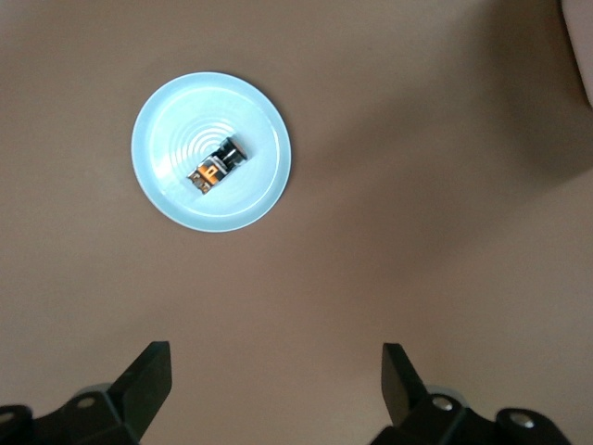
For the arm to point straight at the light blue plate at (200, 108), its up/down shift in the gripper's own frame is 17.6 cm up.
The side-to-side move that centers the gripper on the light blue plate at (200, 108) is 10.5 cm left.
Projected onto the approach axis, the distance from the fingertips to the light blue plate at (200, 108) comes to 26.7 cm.
